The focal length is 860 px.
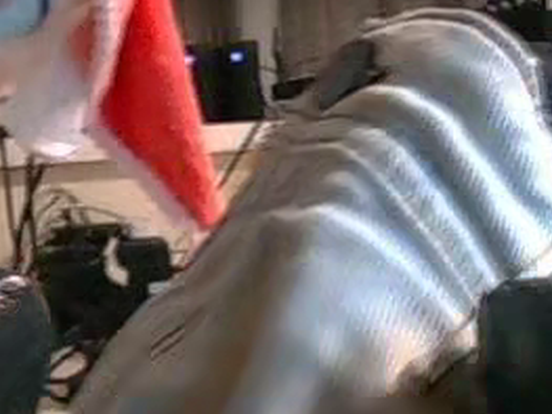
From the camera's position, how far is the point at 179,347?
11.3 centimetres

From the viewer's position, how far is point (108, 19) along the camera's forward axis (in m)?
0.37

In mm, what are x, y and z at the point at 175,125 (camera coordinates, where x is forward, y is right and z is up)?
(460, -55, 44)

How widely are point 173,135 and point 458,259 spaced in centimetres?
36.0

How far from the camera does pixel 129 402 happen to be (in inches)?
4.32

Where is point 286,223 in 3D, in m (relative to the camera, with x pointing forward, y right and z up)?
(0.115, 0.001, -0.002)

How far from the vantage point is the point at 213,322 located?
0.11 meters

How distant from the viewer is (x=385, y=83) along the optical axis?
132 millimetres

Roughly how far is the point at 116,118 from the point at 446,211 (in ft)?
1.25

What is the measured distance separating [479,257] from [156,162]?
37.5 cm

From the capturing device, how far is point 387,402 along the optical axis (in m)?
0.10

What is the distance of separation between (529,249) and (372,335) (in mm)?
31

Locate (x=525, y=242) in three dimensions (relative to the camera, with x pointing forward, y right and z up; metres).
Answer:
(0.123, 0.035, -0.005)

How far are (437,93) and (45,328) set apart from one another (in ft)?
0.22

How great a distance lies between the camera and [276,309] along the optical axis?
0.10 metres

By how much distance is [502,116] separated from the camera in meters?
0.13

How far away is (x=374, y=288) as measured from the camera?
10.9cm
